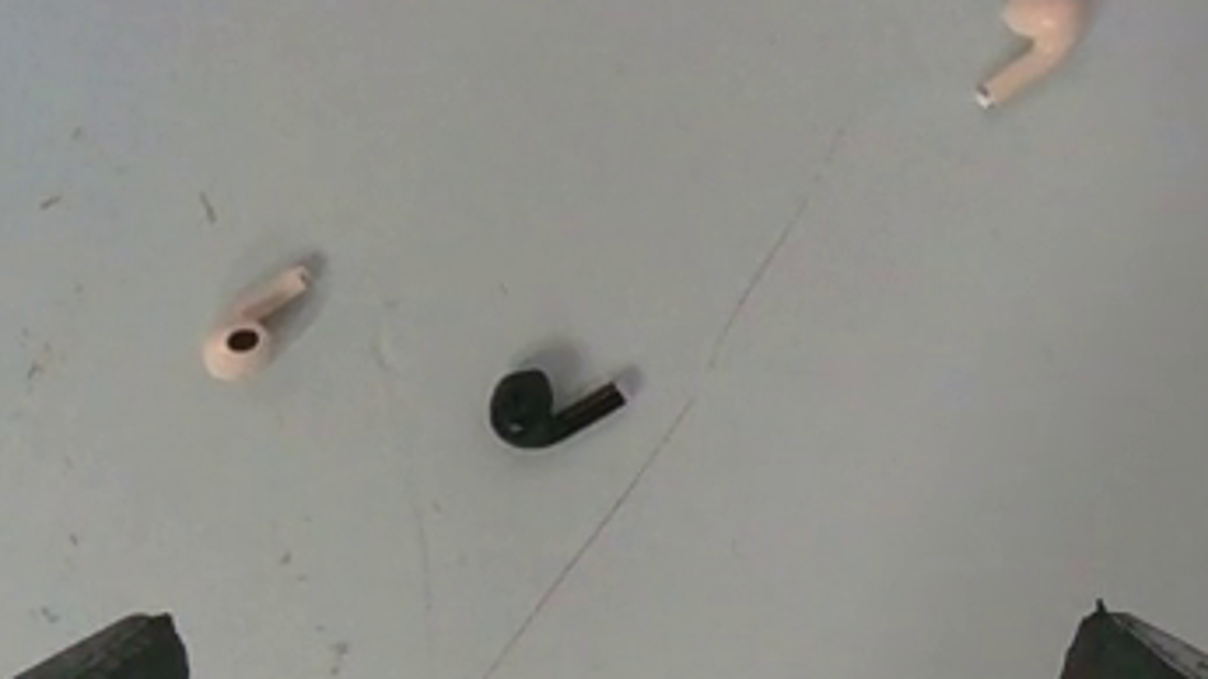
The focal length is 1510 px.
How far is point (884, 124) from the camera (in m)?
0.353
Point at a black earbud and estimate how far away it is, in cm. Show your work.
Location: (526, 421)
Opposite edges: (491, 407), (621, 407)
Size in the image = 621 - 491 = 130 px
Real size: about 3.0 cm
Depth = focal length * real size / size in the image = 1510 * 3.0 / 130 = 34.8 cm
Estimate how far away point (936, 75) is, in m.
0.353
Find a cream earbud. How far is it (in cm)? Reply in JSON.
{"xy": [1045, 12], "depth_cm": 34.9}
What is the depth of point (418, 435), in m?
0.353
